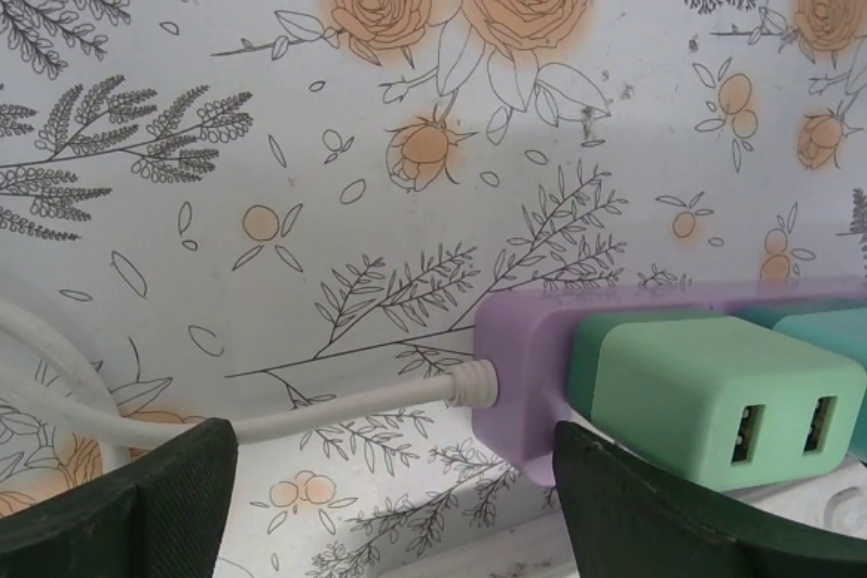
need to line the fingers up with the light green plug, which way, left or right?
right
For this image, determine the depth of the light green plug. Measure in cm. Digits only.
10.7
